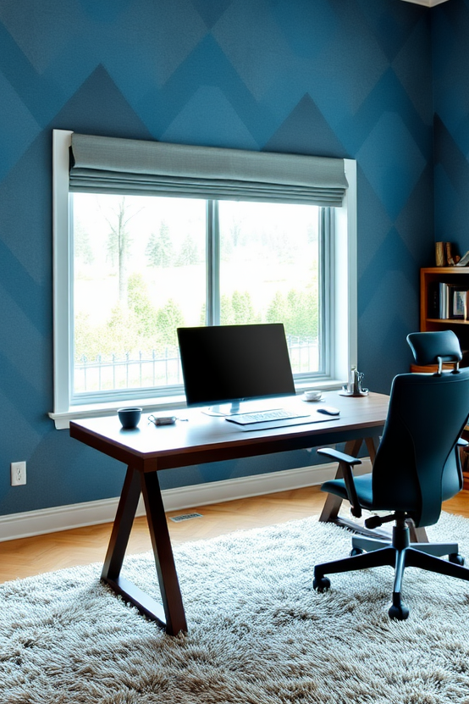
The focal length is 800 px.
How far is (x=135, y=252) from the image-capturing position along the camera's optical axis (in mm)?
4329

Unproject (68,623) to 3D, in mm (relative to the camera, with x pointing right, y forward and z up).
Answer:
(-575, 2955, -942)

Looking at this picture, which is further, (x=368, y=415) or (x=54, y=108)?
(x=54, y=108)

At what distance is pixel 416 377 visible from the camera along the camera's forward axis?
277 cm

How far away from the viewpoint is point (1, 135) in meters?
3.83

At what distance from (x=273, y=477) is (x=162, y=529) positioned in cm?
190

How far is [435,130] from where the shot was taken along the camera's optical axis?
5.24m

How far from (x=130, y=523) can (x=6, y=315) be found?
4.25ft

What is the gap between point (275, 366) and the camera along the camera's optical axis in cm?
355

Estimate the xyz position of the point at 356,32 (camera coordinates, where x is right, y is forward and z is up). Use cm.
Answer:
(77, 486, 202)

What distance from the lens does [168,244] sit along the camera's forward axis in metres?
4.42

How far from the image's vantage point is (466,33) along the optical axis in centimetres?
492

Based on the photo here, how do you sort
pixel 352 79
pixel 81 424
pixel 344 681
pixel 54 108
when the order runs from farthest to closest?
pixel 352 79 > pixel 54 108 > pixel 81 424 > pixel 344 681

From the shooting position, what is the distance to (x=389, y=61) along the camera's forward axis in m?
5.02

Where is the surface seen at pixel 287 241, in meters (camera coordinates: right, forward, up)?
(0.32, 4.82, 0.68)

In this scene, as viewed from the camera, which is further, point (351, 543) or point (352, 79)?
point (352, 79)

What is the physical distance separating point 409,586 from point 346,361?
6.41 feet

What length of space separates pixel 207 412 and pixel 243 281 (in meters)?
1.37

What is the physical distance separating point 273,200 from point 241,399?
1.63 m

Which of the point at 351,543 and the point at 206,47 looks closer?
the point at 351,543

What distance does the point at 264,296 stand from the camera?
4.76 metres

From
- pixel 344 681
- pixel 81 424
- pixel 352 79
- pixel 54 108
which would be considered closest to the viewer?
pixel 344 681

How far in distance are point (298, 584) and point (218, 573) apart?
1.14ft
